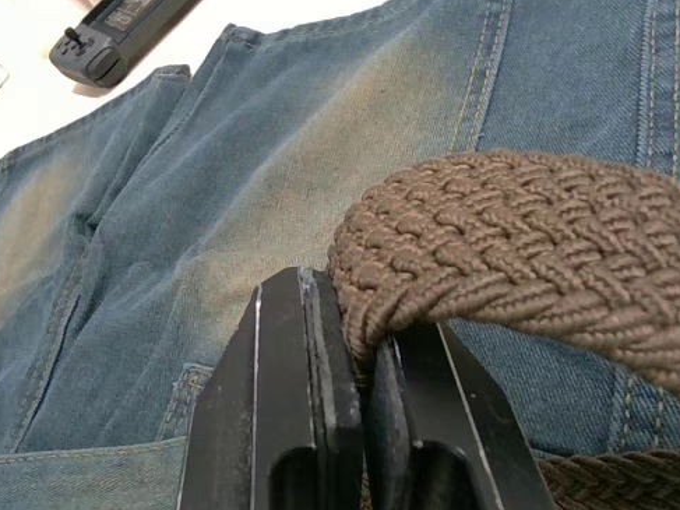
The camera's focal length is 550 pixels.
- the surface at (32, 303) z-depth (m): 0.289
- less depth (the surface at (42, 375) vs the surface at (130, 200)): surface at (42, 375)
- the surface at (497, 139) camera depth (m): 0.190
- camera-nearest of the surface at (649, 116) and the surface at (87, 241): surface at (649, 116)
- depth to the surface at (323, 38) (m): 0.292
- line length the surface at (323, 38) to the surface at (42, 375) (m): 0.220
